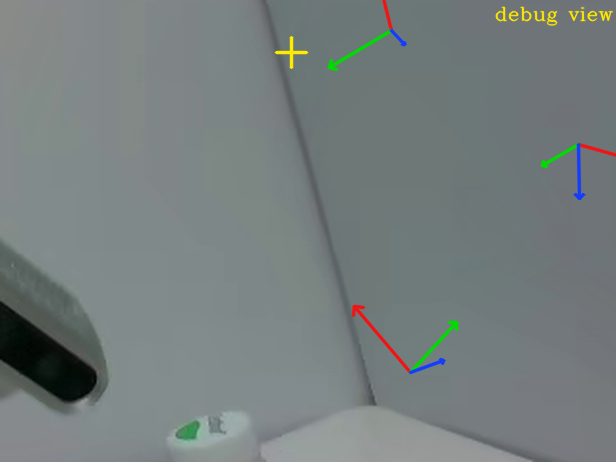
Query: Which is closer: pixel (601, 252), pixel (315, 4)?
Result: pixel (601, 252)
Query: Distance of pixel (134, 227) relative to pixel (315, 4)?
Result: ~8.2 inches
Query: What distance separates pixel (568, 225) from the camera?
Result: ~25.8 inches
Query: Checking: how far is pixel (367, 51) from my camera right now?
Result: ~30.5 inches
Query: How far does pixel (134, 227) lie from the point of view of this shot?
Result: ~33.8 inches
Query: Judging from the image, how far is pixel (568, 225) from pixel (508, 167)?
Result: ~2.0 inches
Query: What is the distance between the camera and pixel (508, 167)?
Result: ~26.9 inches
